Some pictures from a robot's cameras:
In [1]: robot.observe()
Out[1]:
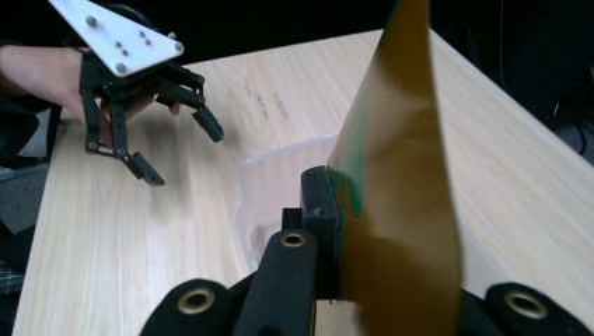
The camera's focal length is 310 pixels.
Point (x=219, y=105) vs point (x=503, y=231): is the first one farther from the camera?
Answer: Yes
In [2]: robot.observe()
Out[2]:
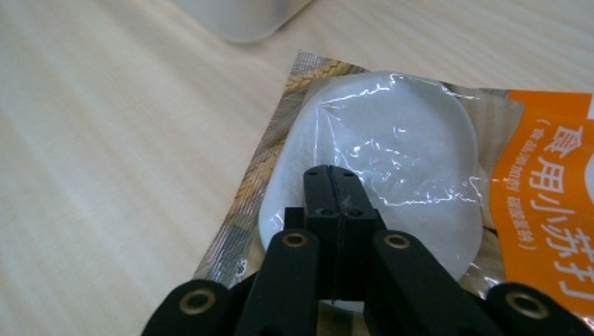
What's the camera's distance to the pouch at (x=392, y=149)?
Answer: 5.0 inches
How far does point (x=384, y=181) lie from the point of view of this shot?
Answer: 4.8 inches
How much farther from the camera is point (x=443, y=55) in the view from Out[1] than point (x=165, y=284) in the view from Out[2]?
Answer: 14.5 inches
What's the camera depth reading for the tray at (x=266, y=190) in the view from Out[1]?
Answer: 10.6 inches
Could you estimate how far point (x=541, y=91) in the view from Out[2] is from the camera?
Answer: 6.0 inches
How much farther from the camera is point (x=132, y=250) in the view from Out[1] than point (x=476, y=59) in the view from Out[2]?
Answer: 4.7 inches
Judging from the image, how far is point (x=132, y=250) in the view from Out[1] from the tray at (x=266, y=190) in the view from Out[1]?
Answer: 5.7 inches
